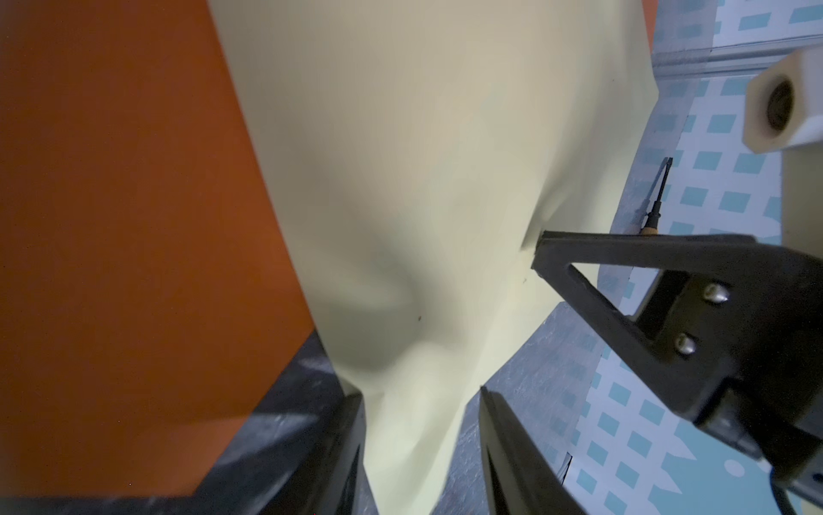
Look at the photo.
(1) What planar nudge makes the fingers point straight at the sheet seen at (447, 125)?
A) right by 9 mm / down by 80 mm
B) right by 9 mm / up by 80 mm
Solution: B
(2) How much reach is still needed along the approach axis to get level with the sheet?
A) 26 mm
B) 123 mm
C) 12 mm
D) 57 mm
Solution: A
